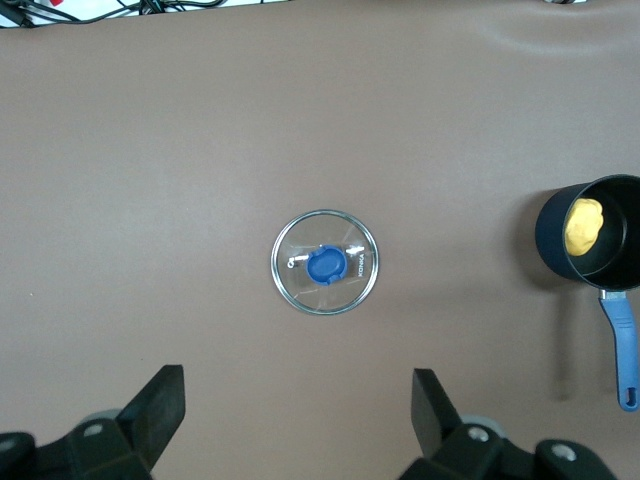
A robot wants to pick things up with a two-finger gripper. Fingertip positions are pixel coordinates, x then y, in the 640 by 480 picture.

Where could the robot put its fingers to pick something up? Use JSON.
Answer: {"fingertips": [[301, 271], [350, 256]]}

